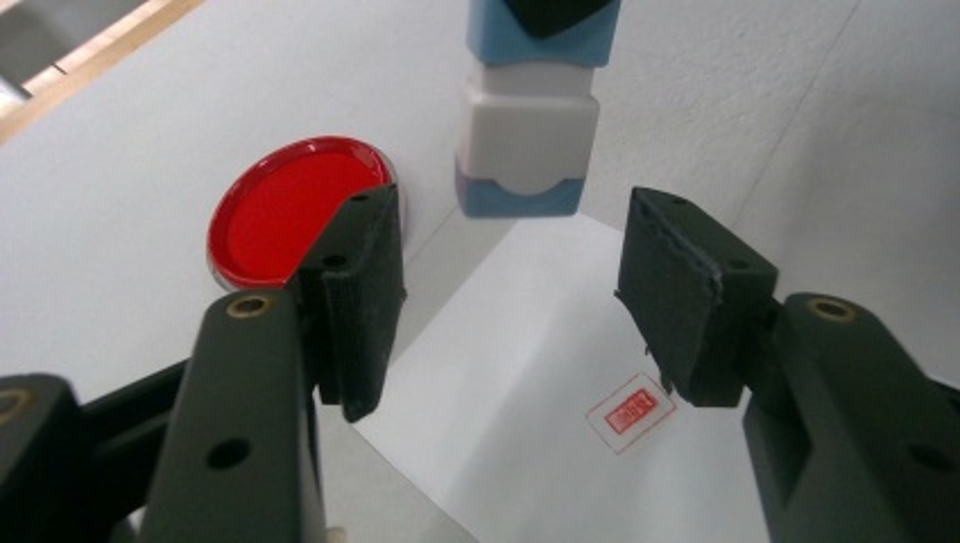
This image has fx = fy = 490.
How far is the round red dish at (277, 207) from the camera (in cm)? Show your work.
Real size ≈ 7.5 cm
Edge pixels: (216, 273), (357, 141)
Size in the image = sqrt((357 - 216)^2 + (273 - 141)^2) = 193 px
Depth = focal length * real size / size in the image = 490 * 7.5 / 193 = 19.0 cm
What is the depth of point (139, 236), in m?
0.225
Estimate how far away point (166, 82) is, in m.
0.300
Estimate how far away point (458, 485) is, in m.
0.136
